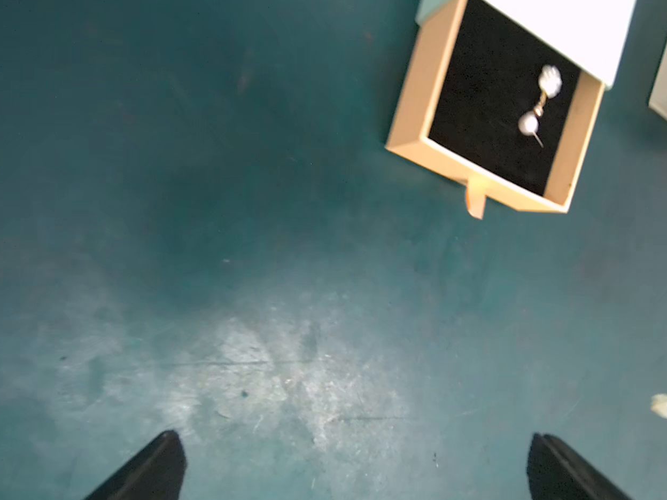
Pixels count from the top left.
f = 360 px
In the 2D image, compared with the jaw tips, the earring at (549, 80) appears higher.
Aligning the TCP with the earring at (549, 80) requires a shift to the right.
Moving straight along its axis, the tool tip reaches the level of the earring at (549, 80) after 125mm.
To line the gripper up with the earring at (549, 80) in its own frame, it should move 90mm right and 81mm up.
